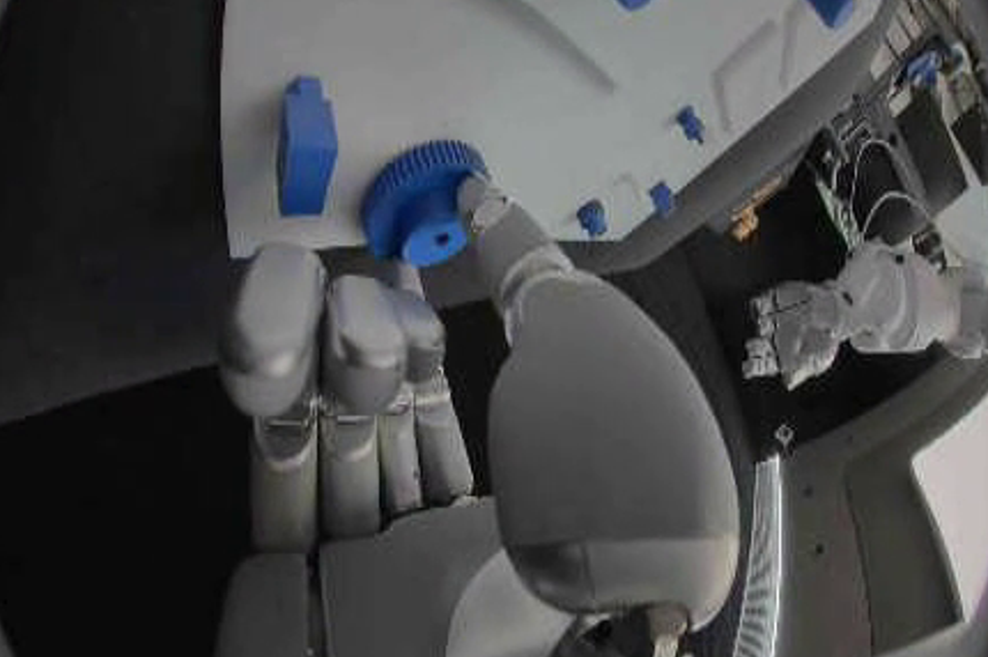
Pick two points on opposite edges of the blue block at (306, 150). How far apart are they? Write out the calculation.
Actual size ≈ 3.2 cm
Edges: (306, 76), (306, 217)
Size in pixels = 217 - 76 = 141 px
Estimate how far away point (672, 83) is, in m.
0.13
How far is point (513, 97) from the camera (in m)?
0.11
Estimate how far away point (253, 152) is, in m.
0.08
